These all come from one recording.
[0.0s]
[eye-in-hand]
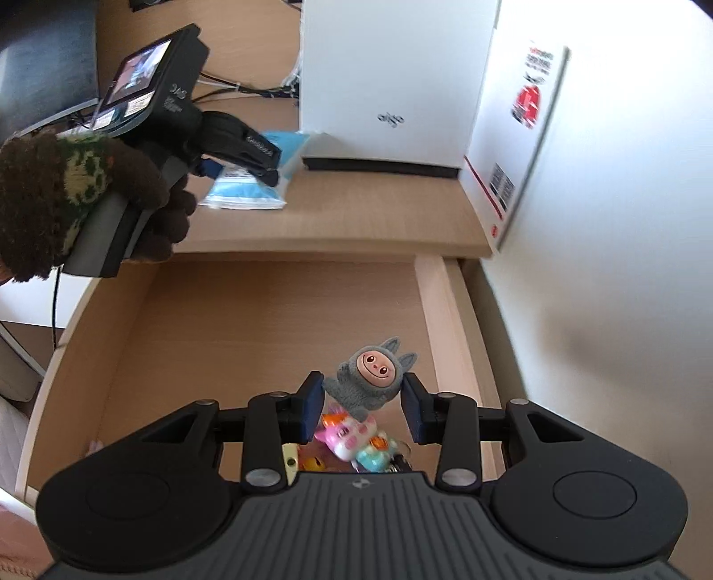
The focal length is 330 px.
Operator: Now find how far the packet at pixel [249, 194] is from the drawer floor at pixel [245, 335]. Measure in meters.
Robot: 0.166 m
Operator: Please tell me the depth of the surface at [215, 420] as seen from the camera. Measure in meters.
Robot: 0.081 m
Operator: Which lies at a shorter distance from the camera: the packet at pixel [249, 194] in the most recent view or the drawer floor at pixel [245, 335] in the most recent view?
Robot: The packet
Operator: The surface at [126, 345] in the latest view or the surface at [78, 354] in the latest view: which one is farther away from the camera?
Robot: The surface at [126, 345] in the latest view
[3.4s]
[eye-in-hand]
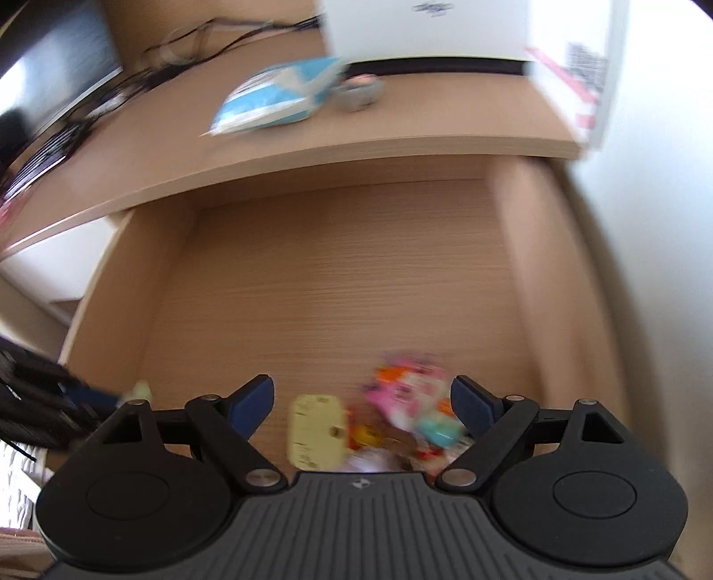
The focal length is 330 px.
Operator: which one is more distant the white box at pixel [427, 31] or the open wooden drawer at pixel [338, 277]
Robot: The open wooden drawer
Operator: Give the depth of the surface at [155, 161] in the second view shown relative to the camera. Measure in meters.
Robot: 0.294 m
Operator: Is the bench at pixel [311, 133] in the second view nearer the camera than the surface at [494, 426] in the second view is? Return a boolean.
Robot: False
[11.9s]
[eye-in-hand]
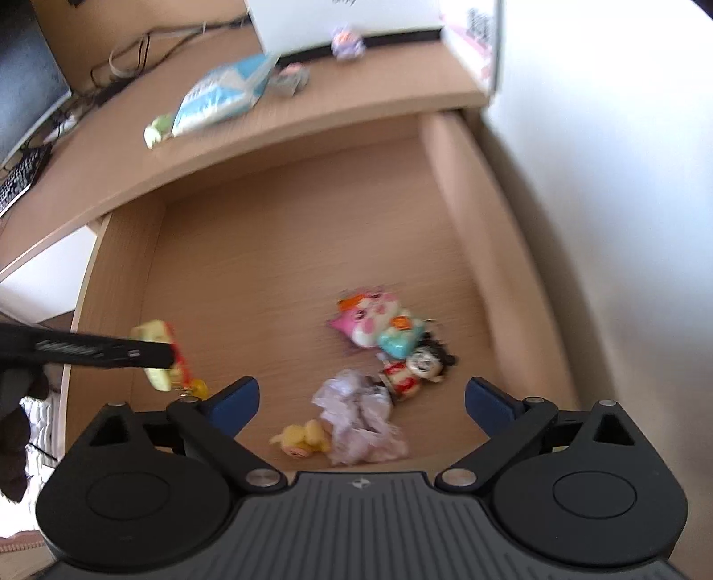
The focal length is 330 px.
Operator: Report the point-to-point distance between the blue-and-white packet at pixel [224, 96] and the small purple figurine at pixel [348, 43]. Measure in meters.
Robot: 0.144 m
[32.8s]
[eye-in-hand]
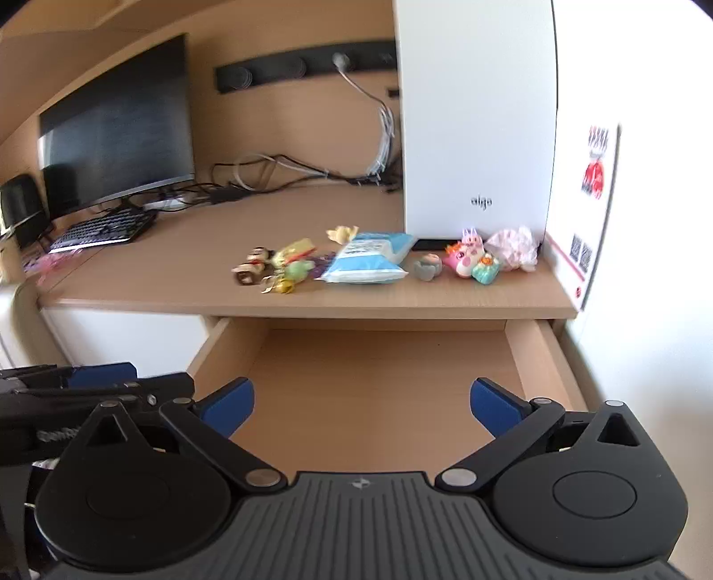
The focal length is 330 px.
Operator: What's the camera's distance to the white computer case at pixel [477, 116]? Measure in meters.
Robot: 0.328 m
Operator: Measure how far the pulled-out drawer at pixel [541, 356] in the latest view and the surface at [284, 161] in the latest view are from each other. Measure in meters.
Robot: 0.706 m
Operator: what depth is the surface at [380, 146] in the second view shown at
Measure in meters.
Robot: 0.237 m
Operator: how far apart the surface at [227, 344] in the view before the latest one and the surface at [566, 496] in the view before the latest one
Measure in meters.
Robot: 0.315 m
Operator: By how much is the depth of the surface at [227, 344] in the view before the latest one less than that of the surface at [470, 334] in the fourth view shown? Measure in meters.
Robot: 0.147 m
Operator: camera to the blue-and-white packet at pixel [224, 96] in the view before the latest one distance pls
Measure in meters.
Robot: 0.242 m
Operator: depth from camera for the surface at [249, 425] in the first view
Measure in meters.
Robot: 0.077 m
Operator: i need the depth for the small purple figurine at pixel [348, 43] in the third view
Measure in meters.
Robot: 0.271 m
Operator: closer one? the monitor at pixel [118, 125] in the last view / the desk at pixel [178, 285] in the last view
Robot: The desk
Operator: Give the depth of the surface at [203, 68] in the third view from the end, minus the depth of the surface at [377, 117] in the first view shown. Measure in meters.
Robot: 0.169 m
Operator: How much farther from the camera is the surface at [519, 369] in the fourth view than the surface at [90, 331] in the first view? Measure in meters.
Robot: 0.111 m
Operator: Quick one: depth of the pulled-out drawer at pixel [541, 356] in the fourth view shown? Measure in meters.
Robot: 0.316 m
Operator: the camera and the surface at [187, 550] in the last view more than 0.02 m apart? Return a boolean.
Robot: True
